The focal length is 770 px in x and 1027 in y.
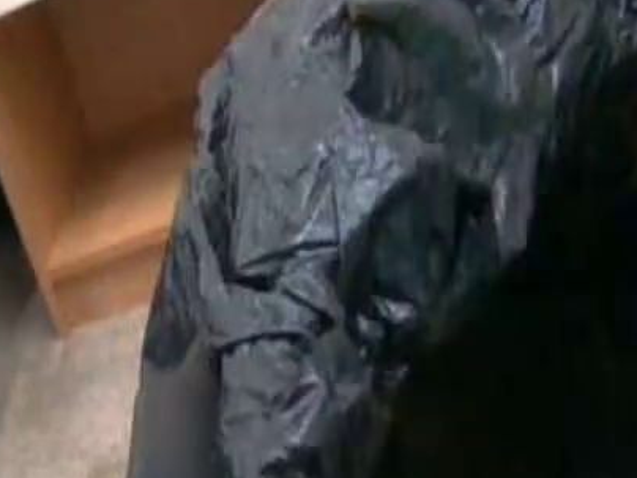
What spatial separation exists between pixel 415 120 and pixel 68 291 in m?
0.744

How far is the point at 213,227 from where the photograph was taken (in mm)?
125

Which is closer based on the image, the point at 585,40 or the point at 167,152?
the point at 585,40

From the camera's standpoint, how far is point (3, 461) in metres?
0.690

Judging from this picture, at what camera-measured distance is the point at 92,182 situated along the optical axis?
3.043 ft

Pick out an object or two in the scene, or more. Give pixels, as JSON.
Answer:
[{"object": "crinkled black liner", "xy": [376, 199]}]

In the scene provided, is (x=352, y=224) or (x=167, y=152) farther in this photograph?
(x=167, y=152)

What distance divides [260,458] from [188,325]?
2.7 centimetres

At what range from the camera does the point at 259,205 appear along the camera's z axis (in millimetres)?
120

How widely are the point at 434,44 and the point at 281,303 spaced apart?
0.038 m

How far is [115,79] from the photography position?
39.88 inches

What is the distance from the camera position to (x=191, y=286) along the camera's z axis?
0.125 meters

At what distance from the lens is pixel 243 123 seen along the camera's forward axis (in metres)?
0.128

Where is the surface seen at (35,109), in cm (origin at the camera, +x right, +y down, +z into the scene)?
(-31.8, -11.1, 85.0)

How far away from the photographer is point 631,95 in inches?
6.03

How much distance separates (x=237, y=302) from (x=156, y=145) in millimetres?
857

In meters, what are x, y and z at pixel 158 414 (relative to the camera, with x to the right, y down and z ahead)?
(-0.025, 0.021, 0.118)
